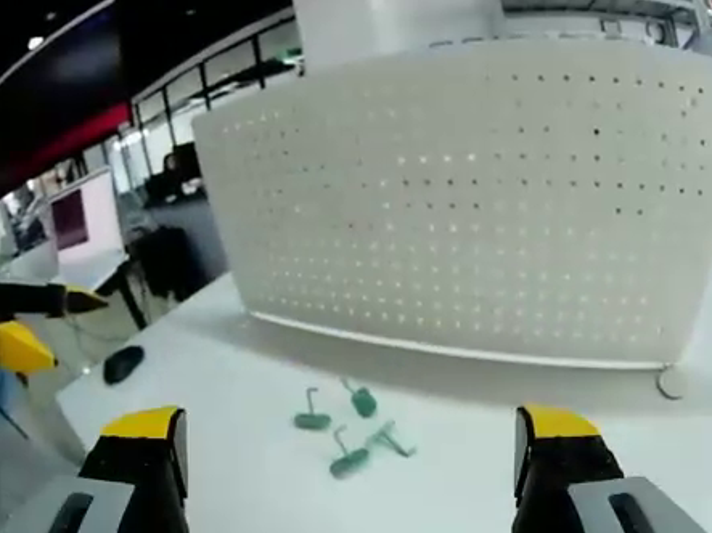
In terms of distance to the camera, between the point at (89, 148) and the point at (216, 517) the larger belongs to the point at (89, 148).
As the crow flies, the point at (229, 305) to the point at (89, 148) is five hundred fifteen millimetres.
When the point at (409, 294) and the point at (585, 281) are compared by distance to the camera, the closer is the point at (585, 281).
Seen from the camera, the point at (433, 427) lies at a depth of three hundred thirty-one millimetres.
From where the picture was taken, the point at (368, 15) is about two thousand one hundred sixty-five millimetres away.
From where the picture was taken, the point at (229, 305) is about six hundred sixty-three millimetres away.
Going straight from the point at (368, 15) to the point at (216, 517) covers two thousand nine hundred fifty-seven millimetres.
